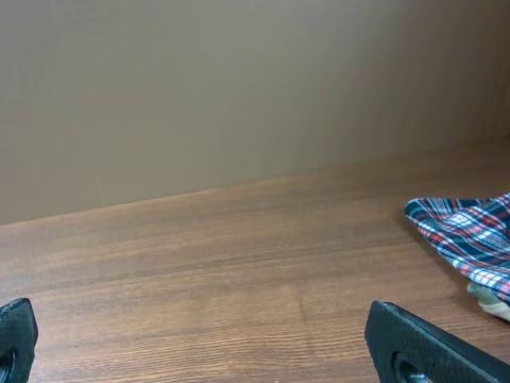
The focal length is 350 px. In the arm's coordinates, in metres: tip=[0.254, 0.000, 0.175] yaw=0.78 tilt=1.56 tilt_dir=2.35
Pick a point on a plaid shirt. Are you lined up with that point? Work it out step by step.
Plaid shirt: at (490, 234)
Where the gripper would land if it went straight down: below the image
Gap right in the image ≈ 0.276 m
Gap up in the image ≈ 0.248 m
Image right, in the arm's axes = (cos(yaw), sin(yaw)) = (cos(0.78), sin(0.78)) = (0.711, 0.703)
Image up, in the arm's axes = (-sin(yaw), cos(yaw)) = (-0.703, 0.711)
Move = gap right · image right + gap up · image up = 0.276 · (0.711, 0.703) + 0.248 · (-0.703, 0.711) = (0.022, 0.370) m
Target = tip + move = (0.254, 0.000) + (0.022, 0.370) = (0.276, 0.370) m
Distance to move = √(0.022² + 0.370²) = 0.371 m
Lined up (within 0.02 m)? 0.371 ≥ 0.02, so no
